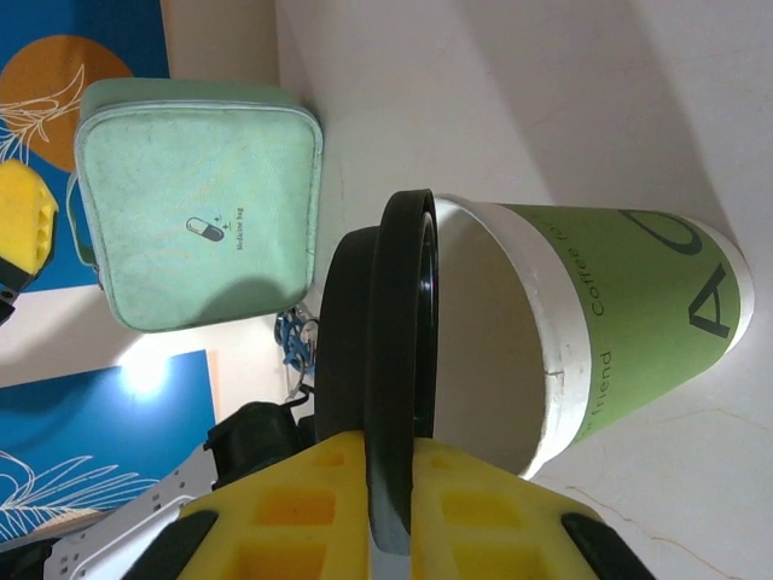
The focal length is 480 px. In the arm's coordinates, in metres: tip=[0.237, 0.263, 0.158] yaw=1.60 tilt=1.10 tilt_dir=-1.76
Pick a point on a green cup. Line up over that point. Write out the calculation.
Green cup: at (628, 326)
Going straight down, the gripper lands at: (601, 394)
Error right in the image ≈ -0.001 m
Error up in the image ≈ 0.017 m
Image right, in the arm's axes = (cos(yaw), sin(yaw)) = (cos(1.60), sin(1.60)) = (-0.029, 1.000)
Image up, in the arm's axes = (-sin(yaw), cos(yaw)) = (-1.000, -0.029)
Move = error right · image right + error up · image up = -0.001 · (-0.029, 1.000) + 0.017 · (-1.000, -0.029) = (-0.017, -0.001) m
Target = tip + move = (0.237, 0.263) + (-0.017, -0.001) = (0.220, 0.262) m
Distance to move = √((-0.017)² + (-0.001)²) = 0.017 m
Lined up already (within 0.02 m)? 0.017 < 0.02, so yes
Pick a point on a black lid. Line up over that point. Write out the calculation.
Black lid: at (400, 349)
Going straight down, the gripper lands at: (601, 394)
Error right in the image ≈ 0.006 m (as if seen from straight overhead; perspective puts the point's pixel left of the landing spot)
Error up in the image ≈ 0.026 m
Image right, in the arm's axes = (cos(yaw), sin(yaw)) = (cos(1.60), sin(1.60)) = (-0.029, 1.000)
Image up, in the arm's axes = (-sin(yaw), cos(yaw)) = (-1.000, -0.029)
Move = error right · image right + error up · image up = 0.006 · (-0.029, 1.000) + 0.026 · (-1.000, -0.029) = (-0.026, 0.005) m
Target = tip + move = (0.237, 0.263) + (-0.026, 0.005) = (0.211, 0.268) m
Distance to move = √((-0.026)² + 0.005²) = 0.026 m
Lined up already (within 0.02 m)? 0.026 ≥ 0.02, so no
